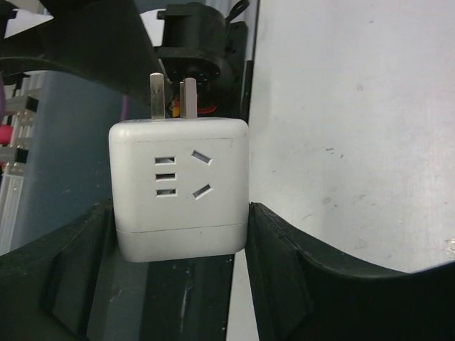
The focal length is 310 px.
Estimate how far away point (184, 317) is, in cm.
42.5
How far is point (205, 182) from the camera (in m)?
0.122
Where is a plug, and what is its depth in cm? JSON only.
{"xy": [178, 158], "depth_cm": 11.9}
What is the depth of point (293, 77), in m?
0.418
